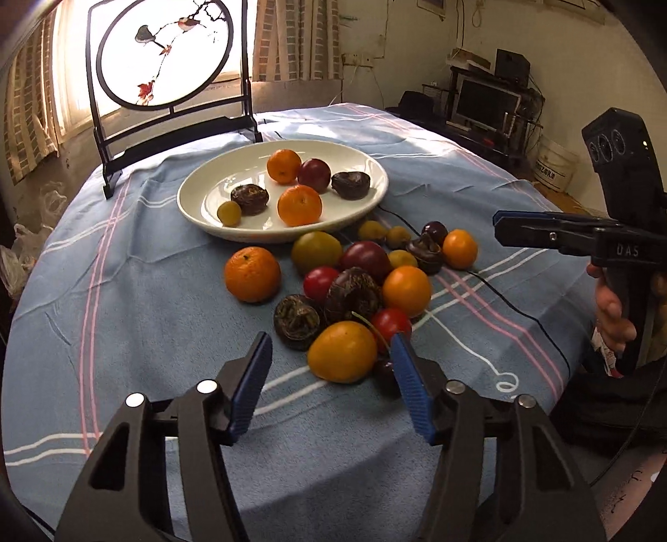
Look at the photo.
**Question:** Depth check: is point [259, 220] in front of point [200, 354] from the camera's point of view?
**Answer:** No.

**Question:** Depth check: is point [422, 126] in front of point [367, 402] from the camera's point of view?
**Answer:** No.

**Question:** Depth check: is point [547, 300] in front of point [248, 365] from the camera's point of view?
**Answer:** No.

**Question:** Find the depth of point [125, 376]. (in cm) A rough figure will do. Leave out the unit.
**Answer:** 13

